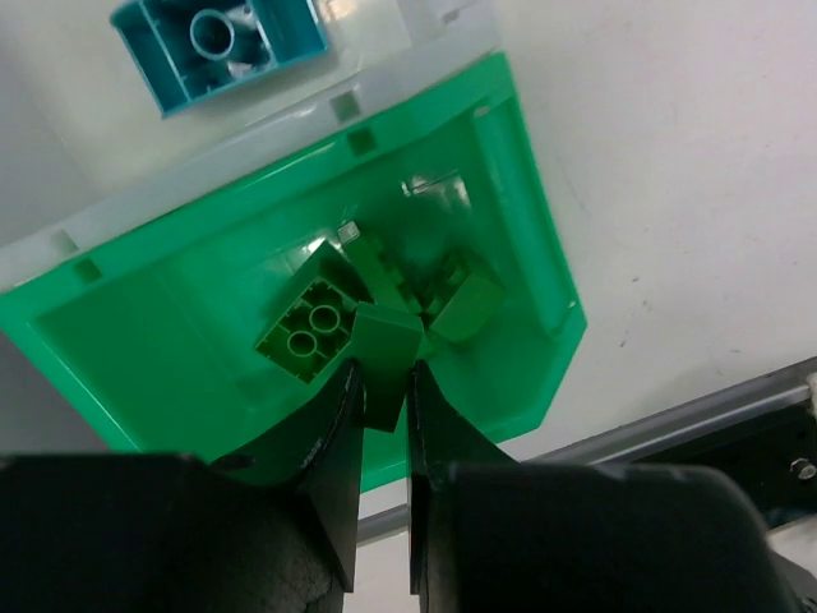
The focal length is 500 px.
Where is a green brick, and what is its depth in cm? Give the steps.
Pixel: (386, 364)
Opposite edges: (369, 426), (392, 308)
Size in the image = sqrt((392 - 369)^2 + (426 - 308)^2) = 120 px
Real size ≈ 3.5 cm
Depth = focal length * real size / size in the image = 500 * 3.5 / 120 = 14.6 cm
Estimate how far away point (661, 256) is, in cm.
24.4
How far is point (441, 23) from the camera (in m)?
0.15
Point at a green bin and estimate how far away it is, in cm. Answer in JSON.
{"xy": [543, 217], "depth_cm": 19.4}
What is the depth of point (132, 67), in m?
0.19
